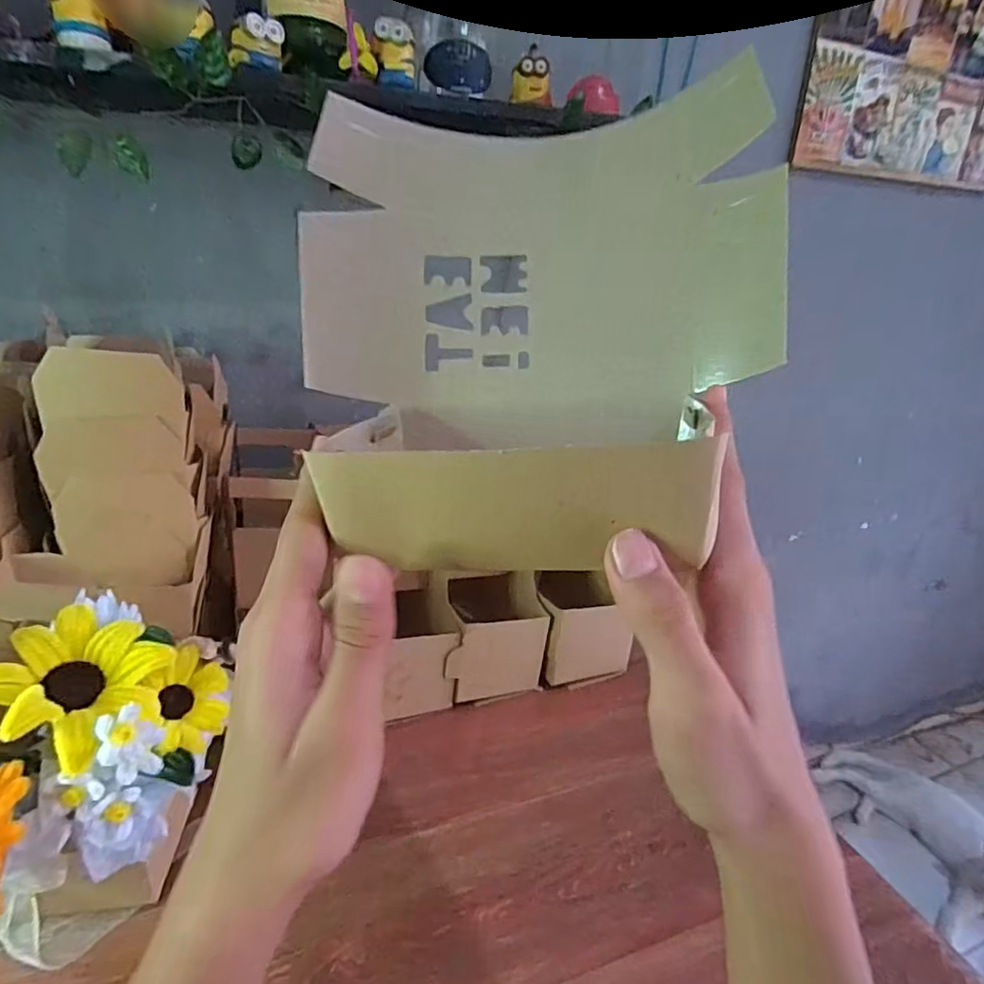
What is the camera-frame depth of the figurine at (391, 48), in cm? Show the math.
Edges: (394, 17), (393, 86)
True span across the line of sight ≈ 7.2 cm
Span in pixels = √((394 - 393)² + (86 - 17)²) = 69 px
Focal length ≈ 570 px
Depth = focal length · true span / span in pixels = 570 · 7.2 / 69 = 59.5 cm
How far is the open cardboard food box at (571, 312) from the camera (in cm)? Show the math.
Edges: (700, 80), (700, 566)
True span across the line of sight ≈ 19.7 cm
Span in pixels = 566 - 80 = 486 px
Depth = focal length · true span / span in pixels = 570 · 19.7 / 486 = 23.1 cm
